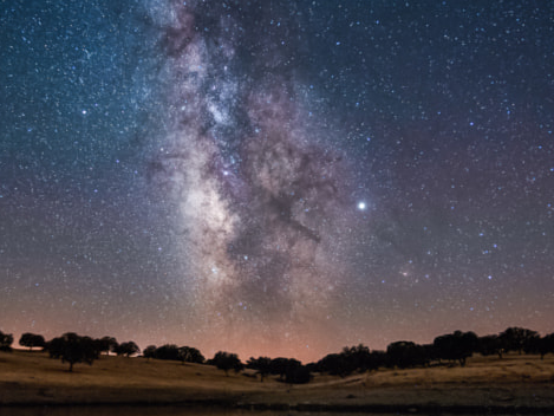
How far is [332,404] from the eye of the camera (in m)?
78.7

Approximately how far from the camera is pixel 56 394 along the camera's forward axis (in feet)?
230

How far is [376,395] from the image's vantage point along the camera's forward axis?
79.0 m

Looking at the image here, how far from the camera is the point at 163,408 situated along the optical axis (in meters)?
72.9

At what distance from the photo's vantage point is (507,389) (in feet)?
244

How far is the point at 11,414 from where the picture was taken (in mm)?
50027

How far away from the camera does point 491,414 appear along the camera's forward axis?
64269mm

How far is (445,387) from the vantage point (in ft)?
257

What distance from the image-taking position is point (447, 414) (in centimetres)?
6531

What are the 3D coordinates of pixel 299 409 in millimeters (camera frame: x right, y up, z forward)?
(2753, -30333, 78527)
